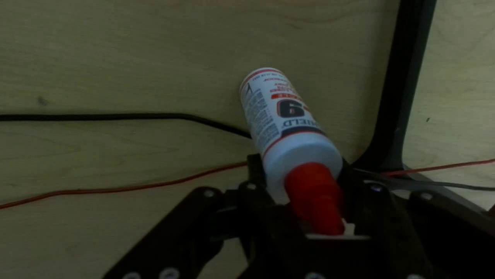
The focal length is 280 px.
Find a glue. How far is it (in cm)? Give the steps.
Pixel: (301, 158)
Endpoints: (263, 162), (330, 141)
Size in pixels = sqrt((330 - 263)^2 + (162 - 141)^2) = 70 px
Physical size: about 3.7 cm
Distance = focal length * physical size / size in pixels = 280 * 3.7 / 70 = 14.8 cm
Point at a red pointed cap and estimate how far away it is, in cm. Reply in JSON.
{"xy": [310, 183], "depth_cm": 13.7}
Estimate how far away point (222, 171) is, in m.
0.273
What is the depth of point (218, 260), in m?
0.355
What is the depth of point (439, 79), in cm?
26.8
